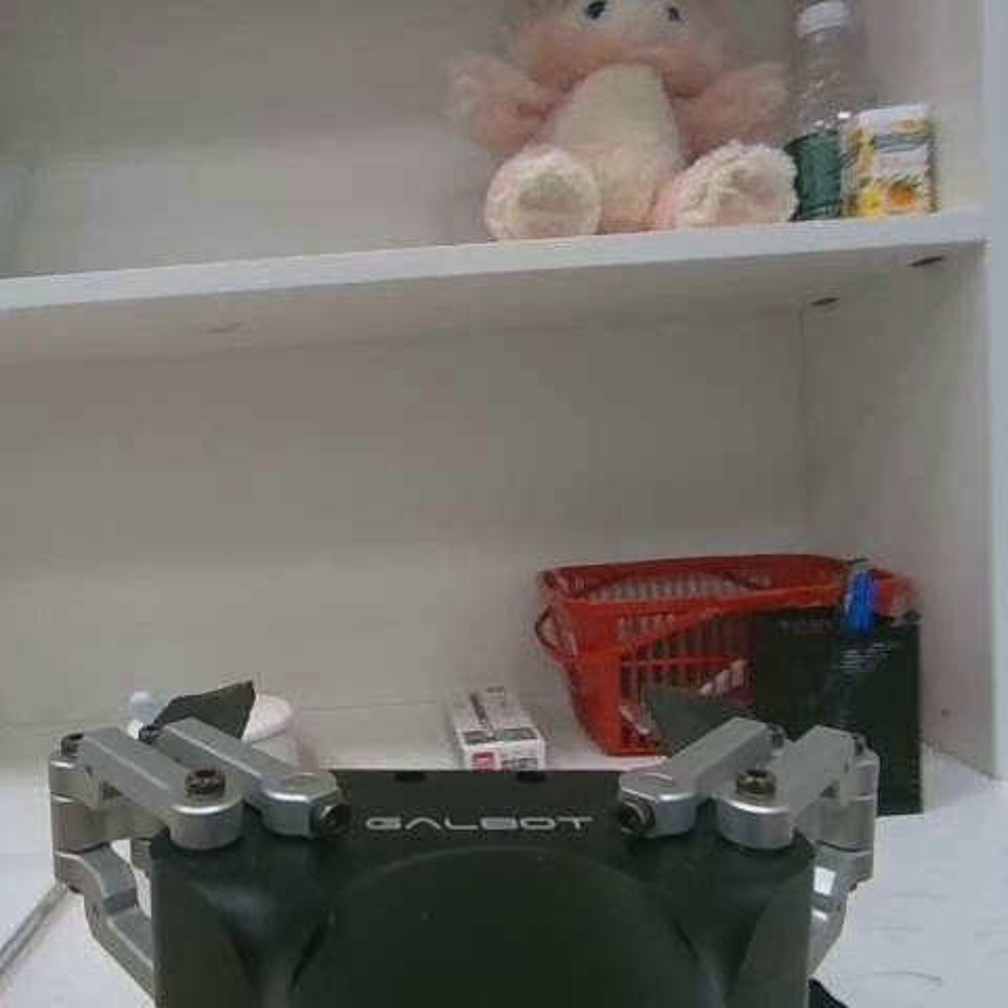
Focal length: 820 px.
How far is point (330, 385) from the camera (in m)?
0.728
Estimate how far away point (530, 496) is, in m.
0.732
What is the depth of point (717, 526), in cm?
73.1
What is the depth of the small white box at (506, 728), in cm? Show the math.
Actual span ≈ 6.1 cm
Opposite edges: (452, 728), (536, 728)
Span in pixels = 536 − 452 = 84 px
Depth = focal length × actual span ÷ span in pixels = 820 × 6.1 ÷ 84 = 59.5 cm
